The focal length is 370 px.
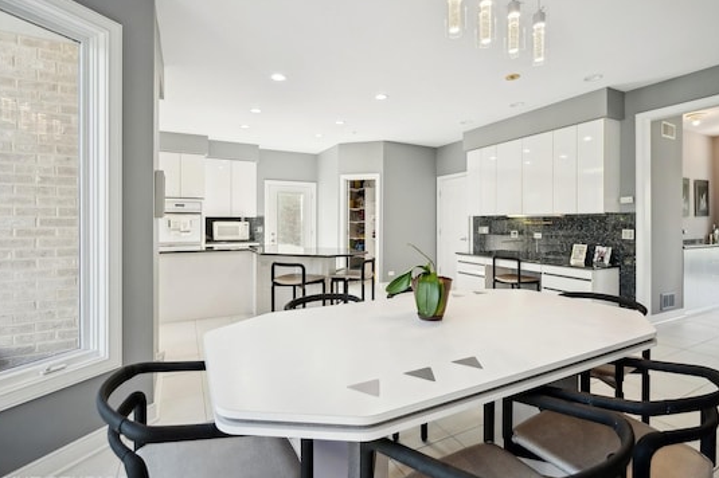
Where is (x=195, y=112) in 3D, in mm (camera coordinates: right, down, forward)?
(-2277, -1775, 5221)

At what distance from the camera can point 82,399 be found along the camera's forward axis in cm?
208

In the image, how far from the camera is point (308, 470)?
110 cm

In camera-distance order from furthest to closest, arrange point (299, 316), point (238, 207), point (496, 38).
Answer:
point (238, 207), point (496, 38), point (299, 316)

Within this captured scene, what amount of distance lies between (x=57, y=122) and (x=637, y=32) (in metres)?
4.06

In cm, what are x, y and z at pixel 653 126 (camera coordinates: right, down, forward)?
(344, -131, 425)

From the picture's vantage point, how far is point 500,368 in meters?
1.19

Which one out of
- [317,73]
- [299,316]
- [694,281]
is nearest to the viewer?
[299,316]

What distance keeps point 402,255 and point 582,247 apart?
3.12m

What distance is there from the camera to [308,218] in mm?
8128

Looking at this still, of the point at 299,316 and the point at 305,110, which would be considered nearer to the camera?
the point at 299,316

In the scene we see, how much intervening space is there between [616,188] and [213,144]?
6478 millimetres

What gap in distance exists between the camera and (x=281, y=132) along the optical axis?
631 centimetres

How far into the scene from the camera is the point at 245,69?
368 centimetres

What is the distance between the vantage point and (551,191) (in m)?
4.68

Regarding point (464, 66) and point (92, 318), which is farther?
point (464, 66)

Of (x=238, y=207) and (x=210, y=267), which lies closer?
(x=210, y=267)

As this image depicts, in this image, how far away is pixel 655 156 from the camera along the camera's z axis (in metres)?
4.23

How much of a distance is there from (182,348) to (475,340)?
3212 millimetres

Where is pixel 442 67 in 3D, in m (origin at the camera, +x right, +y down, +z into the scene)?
(0.81, -1.66, 3.55)

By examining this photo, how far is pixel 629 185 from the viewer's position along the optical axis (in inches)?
164

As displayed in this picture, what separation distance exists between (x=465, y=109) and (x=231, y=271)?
3.76 meters

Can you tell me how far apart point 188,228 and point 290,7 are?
480cm
